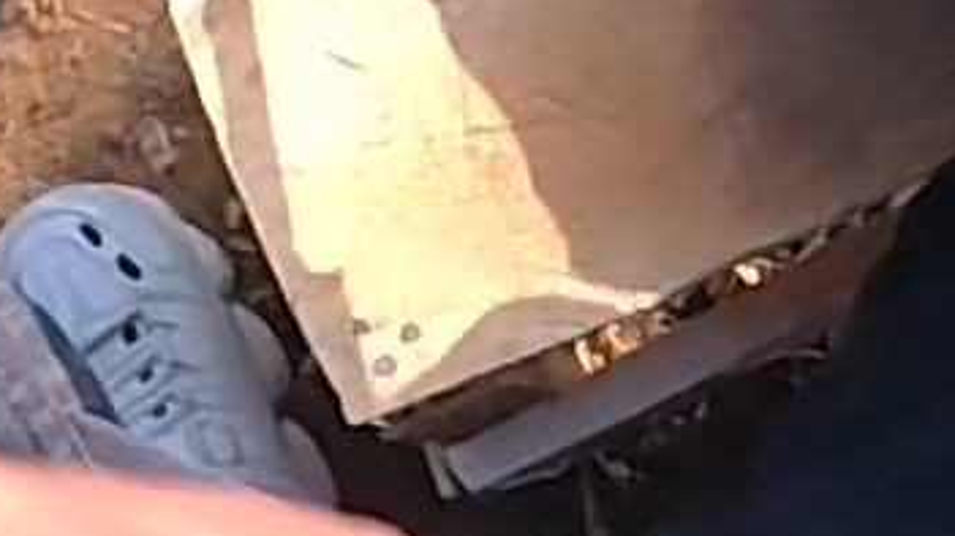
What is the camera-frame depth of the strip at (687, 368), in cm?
53.8
